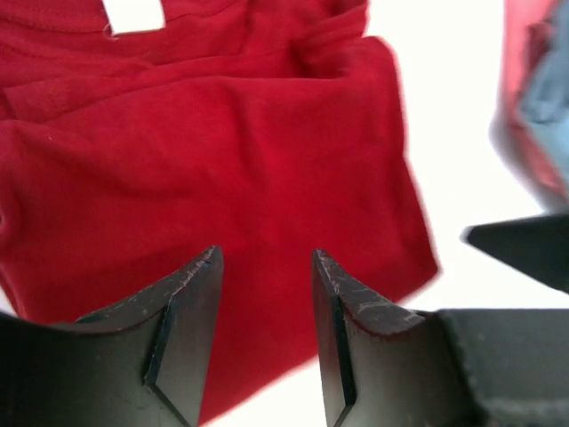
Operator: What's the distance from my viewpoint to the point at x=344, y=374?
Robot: approx. 7.7 centimetres
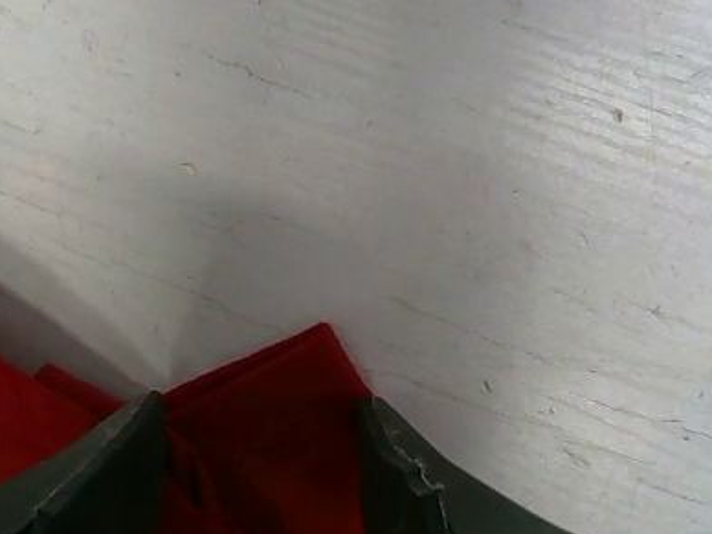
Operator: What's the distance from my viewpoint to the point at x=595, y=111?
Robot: approx. 12.8 centimetres
